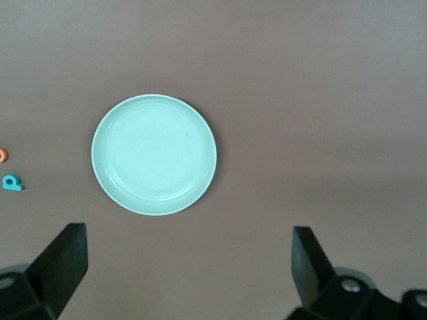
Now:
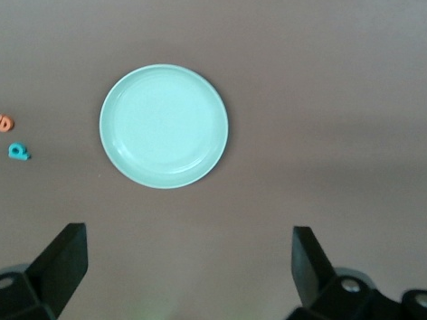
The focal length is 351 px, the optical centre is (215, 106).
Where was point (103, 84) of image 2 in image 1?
[95, 114]
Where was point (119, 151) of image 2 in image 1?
[111, 179]
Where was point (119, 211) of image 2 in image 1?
[112, 240]
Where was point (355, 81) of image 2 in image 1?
[339, 104]
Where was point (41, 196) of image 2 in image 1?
[34, 227]
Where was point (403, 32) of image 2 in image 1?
[382, 56]
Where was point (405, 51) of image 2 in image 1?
[385, 74]
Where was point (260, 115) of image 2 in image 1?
[248, 140]
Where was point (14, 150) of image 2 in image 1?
[8, 181]
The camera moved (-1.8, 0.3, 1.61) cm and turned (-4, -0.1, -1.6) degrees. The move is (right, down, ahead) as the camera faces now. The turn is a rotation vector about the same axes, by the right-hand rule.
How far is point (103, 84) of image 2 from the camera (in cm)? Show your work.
Same point in image 1: (95, 114)
Lens distortion: small
With the camera's turn undone = (95, 114) rotated by (4, 0.1, 1.6) degrees = (96, 86)
Shift in x = 96 - 103 = -7 px, too small to triangulate
Depth ~ 55.5 cm
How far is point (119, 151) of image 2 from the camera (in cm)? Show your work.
Same point in image 1: (111, 179)
Lens distortion: small
With the camera's turn undone = (111, 179) rotated by (4, 0.1, 1.6) degrees = (111, 151)
Shift in x = 111 - 119 = -8 px, too small to triangulate
Depth ~ 56.6 cm
